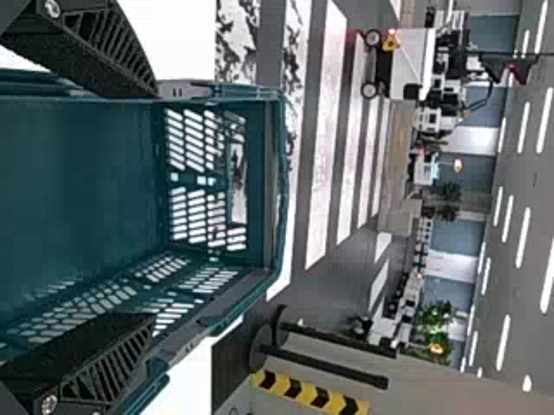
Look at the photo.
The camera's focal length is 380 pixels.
Query: which one closer to camera, the spot at pixel [343, 220] or the spot at pixel [409, 279]?
Result: the spot at pixel [343, 220]
Query: Please estimate how far the spot at pixel [463, 75] lies from the basket at [70, 173].
Result: 32.8 feet
Query: What is the distance between the camera and the basket at [70, 173]?
Result: 1.1 feet
Query: From the spot at pixel [523, 232], how far is the spot at pixel [527, 111]?
Result: 10.9 feet
Query: How far does the spot at pixel [463, 75] lie from the point of view of this shot?
Result: 28.4 feet
Query: Depth estimate for the spot at pixel [523, 232], please.
Result: 24.1 feet
Query: Could you tell me how far apart the spot at pixel [409, 279] and the spot at pixel [343, 220] really are?
Result: 28.2 feet
